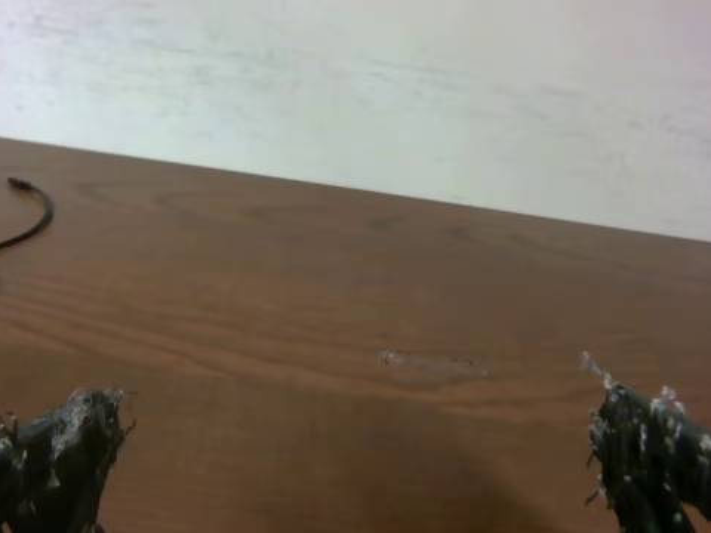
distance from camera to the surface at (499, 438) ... 30.3 centimetres
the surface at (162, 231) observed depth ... 46.1 centimetres
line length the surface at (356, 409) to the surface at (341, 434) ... 2.2 centimetres
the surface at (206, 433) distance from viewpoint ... 28.0 centimetres
